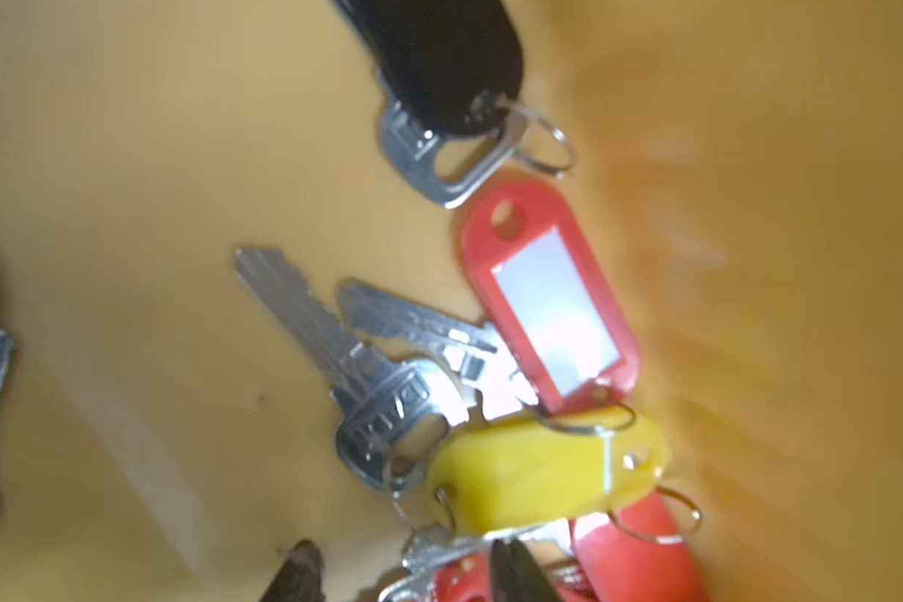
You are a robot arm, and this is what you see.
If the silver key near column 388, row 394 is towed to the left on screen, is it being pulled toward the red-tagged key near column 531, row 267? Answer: no
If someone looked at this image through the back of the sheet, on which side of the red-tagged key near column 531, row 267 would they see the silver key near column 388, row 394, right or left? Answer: right
